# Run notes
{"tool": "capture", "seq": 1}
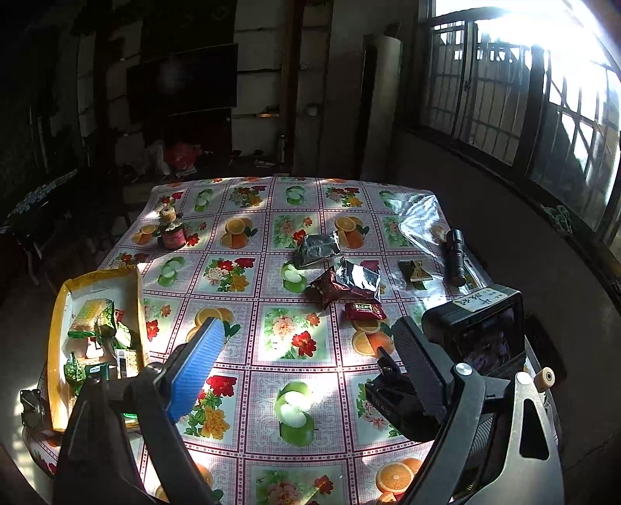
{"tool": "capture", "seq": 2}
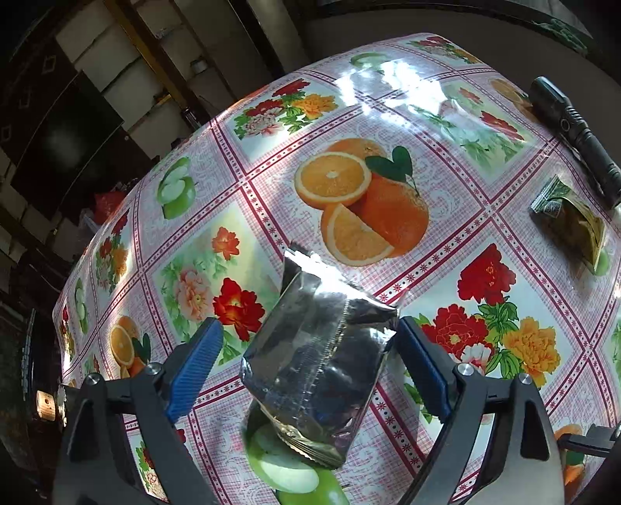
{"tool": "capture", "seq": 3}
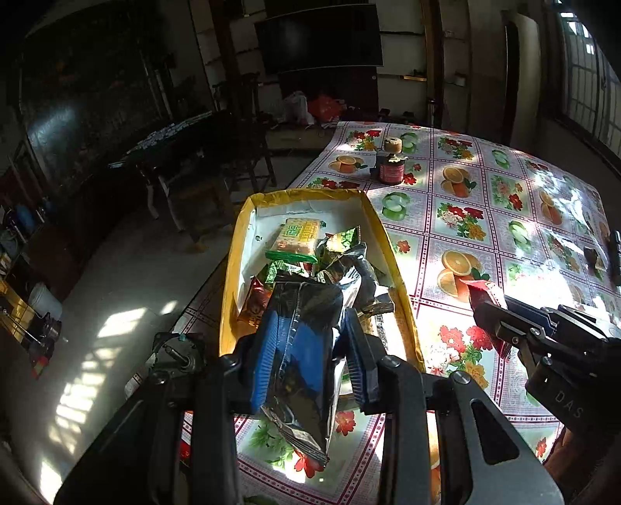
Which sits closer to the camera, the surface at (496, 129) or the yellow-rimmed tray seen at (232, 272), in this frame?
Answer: yellow-rimmed tray seen at (232, 272)
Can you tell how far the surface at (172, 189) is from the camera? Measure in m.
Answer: 1.317
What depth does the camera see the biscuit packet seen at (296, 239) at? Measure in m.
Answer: 0.292
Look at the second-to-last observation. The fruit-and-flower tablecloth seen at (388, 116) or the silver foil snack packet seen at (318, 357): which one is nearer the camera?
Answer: silver foil snack packet
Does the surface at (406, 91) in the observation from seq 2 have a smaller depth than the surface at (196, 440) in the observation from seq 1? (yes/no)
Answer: yes
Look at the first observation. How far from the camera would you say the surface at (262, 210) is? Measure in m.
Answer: 0.546
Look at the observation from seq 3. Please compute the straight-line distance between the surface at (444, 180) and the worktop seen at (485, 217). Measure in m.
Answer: 0.121
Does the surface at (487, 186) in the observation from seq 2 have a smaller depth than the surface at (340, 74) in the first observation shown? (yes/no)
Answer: yes
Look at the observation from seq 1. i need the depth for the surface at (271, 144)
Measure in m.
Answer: 2.217
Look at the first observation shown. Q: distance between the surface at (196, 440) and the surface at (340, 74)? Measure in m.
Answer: 2.411
